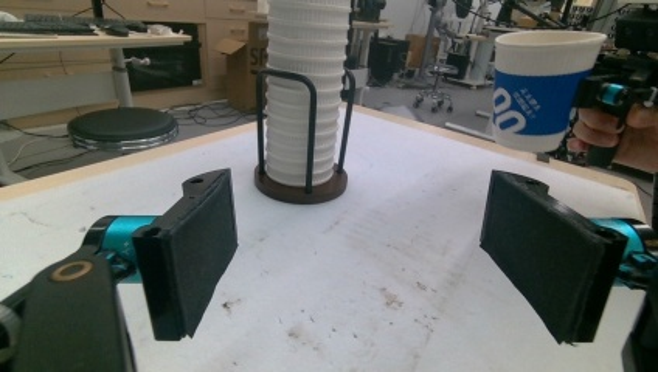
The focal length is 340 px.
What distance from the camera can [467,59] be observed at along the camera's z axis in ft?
13.598

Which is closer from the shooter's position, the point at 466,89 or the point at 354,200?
the point at 354,200

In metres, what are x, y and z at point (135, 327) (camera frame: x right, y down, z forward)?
(-0.120, 0.088, 0.207)

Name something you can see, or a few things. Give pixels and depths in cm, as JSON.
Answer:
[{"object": "held cup", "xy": [543, 86], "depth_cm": 26.3}]

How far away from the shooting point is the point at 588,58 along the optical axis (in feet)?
0.831

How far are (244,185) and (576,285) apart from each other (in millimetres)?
344

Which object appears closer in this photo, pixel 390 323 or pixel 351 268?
pixel 390 323

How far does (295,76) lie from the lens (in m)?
0.300

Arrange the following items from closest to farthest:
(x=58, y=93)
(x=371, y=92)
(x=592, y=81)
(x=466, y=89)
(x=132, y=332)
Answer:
(x=132, y=332)
(x=592, y=81)
(x=58, y=93)
(x=371, y=92)
(x=466, y=89)

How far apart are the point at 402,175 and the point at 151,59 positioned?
8.245 feet

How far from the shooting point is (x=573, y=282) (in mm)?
65

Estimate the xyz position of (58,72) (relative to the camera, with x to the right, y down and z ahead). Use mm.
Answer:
(-1364, -573, 1680)

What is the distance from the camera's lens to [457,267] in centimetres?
28.6

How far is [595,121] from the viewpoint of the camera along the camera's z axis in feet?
1.086

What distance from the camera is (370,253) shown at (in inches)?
11.48

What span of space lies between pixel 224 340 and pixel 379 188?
24.8cm

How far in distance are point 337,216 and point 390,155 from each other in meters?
0.191

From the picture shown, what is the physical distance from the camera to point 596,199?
43.7cm
